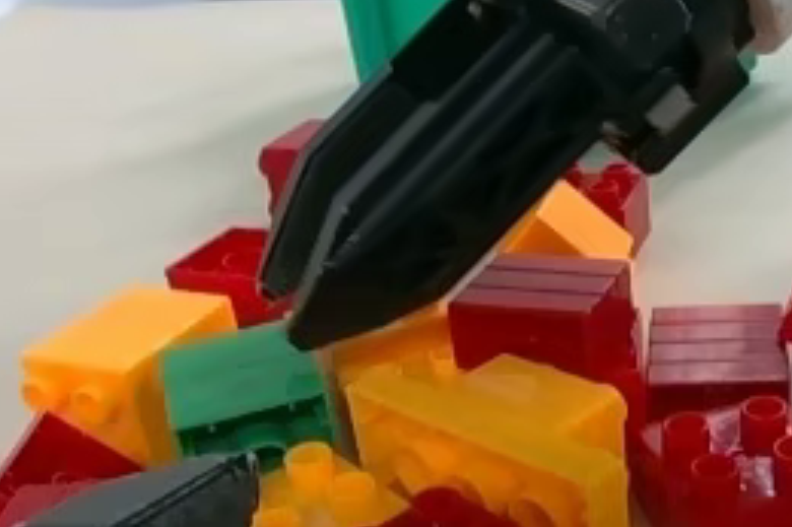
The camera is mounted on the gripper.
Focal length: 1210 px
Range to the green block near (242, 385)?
Around 26 centimeters.
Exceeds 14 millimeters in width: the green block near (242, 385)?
Yes
